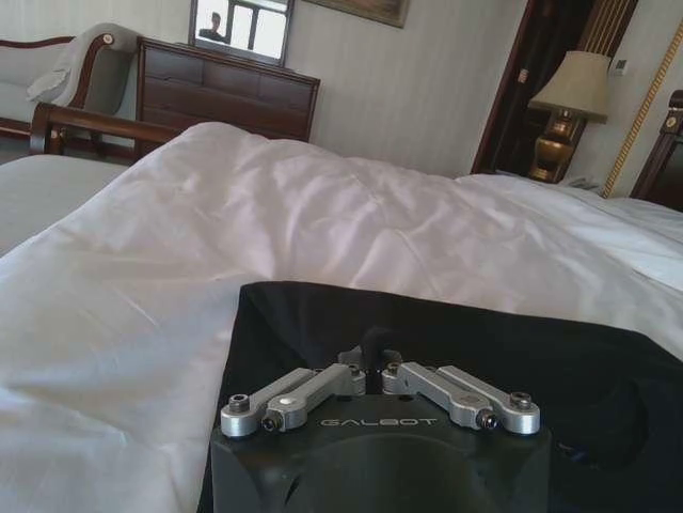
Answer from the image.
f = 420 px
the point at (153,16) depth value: 2.94 m
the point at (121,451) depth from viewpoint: 0.23 m
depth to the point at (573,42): 3.24 m
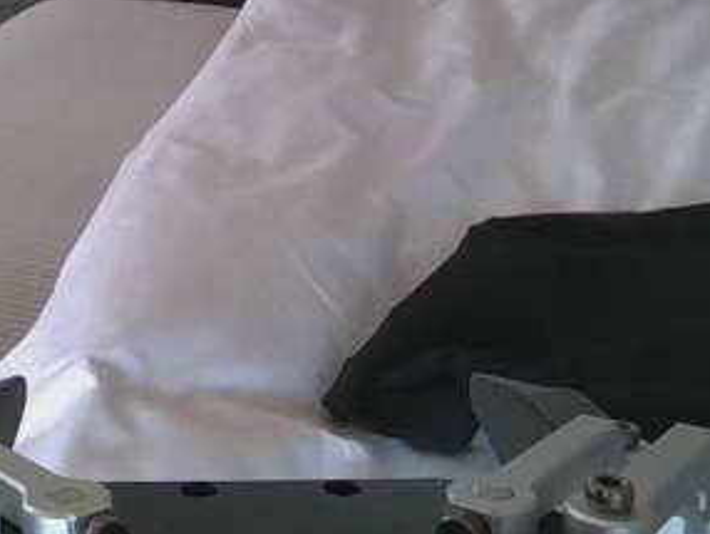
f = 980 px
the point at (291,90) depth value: 0.69 m
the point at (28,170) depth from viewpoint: 1.00 m
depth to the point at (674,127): 0.76 m
